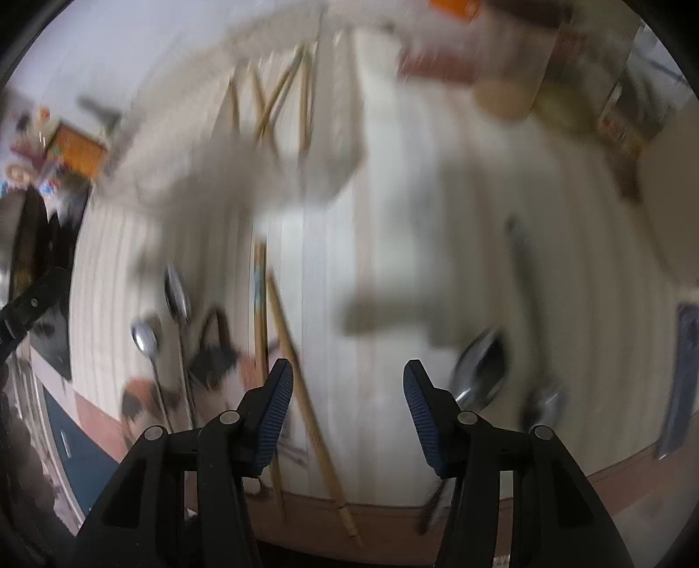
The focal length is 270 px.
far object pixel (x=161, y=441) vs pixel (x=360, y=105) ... pixel (x=360, y=105)
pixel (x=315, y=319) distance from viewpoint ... 0.170 m
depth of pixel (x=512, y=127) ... 0.151 m
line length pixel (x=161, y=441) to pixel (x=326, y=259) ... 0.140 m
